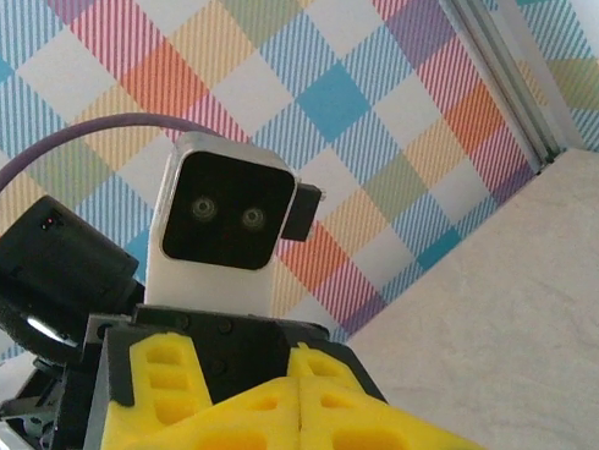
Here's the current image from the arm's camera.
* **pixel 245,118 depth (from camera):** 69.6 cm
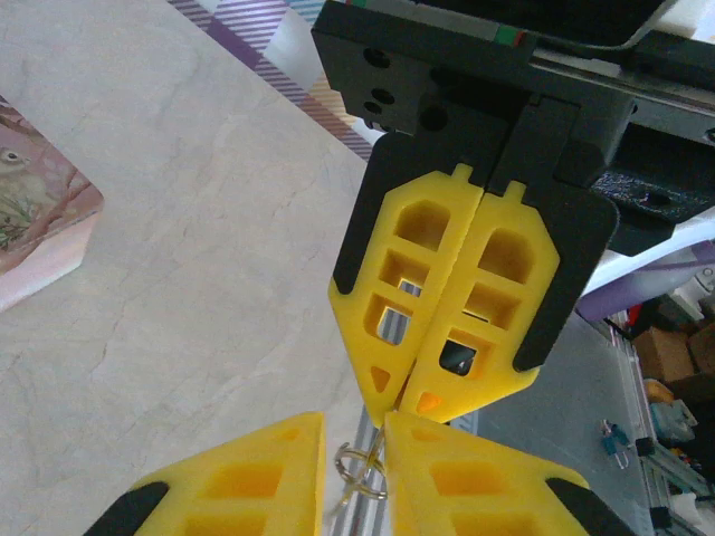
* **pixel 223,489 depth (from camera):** 7.1 cm
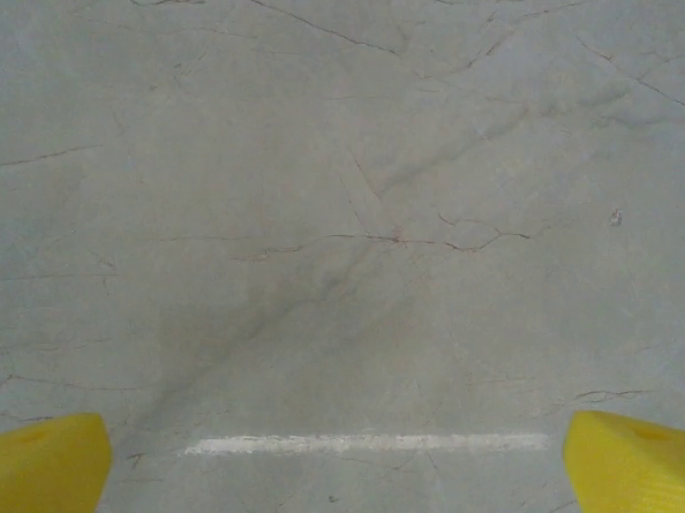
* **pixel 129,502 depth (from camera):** 15.4 cm
